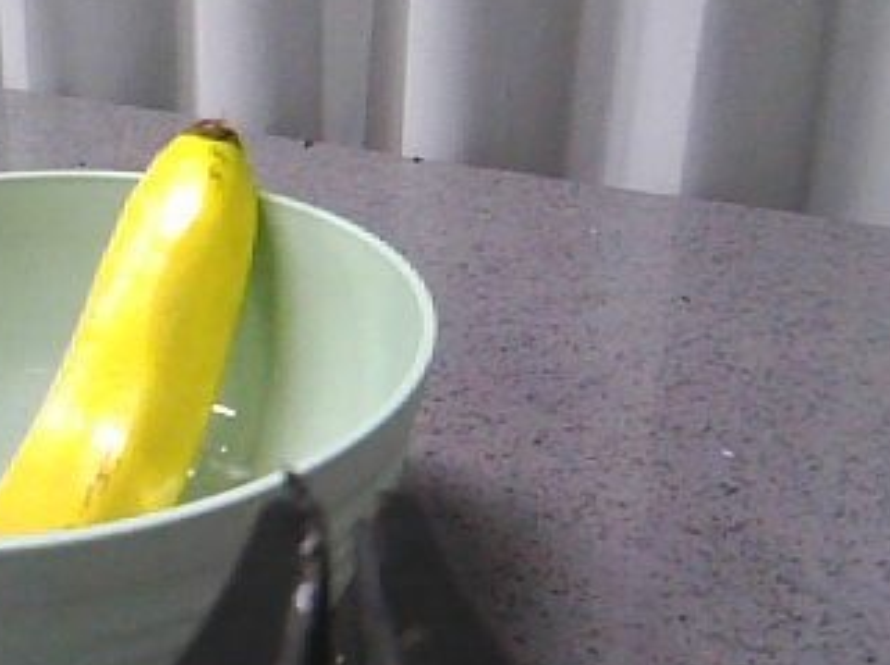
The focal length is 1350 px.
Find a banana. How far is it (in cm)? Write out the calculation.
Location: (106, 453)
Edges: (78, 320), (218, 388)
Span in the image = sqrt((218 - 78)^2 + (388 - 320)^2) = 156 px
Actual span: about 4.2 cm
Distance = focal length * actual span / span in the image = 1350 * 4.2 / 156 = 36.3 cm
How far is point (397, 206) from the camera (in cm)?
67.8
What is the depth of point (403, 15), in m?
0.740
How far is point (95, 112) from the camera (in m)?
0.822
